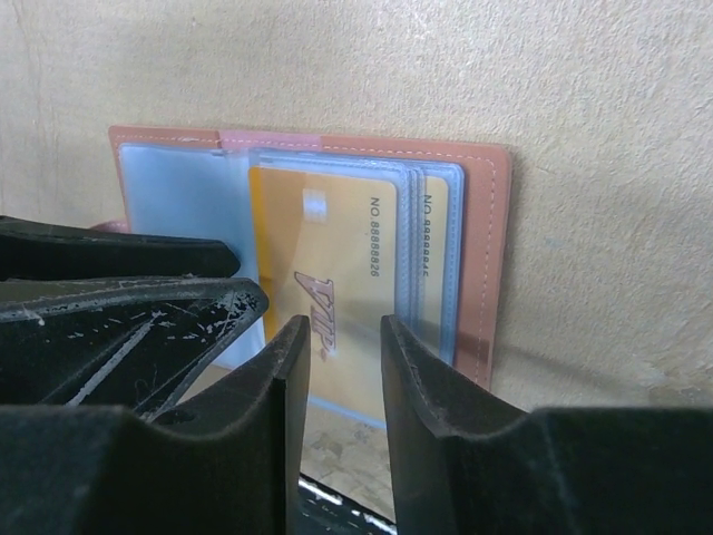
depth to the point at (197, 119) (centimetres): 17.6
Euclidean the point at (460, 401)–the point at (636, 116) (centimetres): 8.1
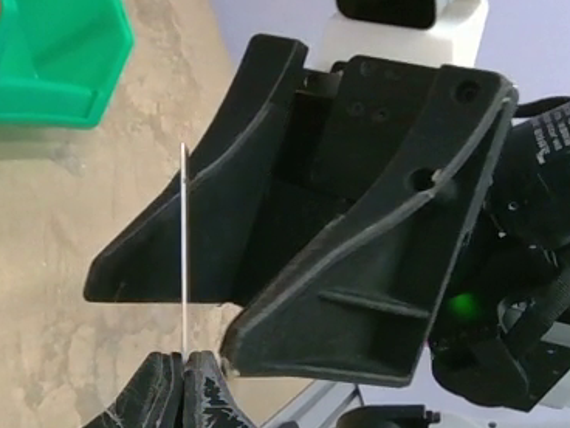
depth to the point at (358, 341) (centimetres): 20.2
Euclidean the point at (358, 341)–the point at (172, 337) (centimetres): 31.5
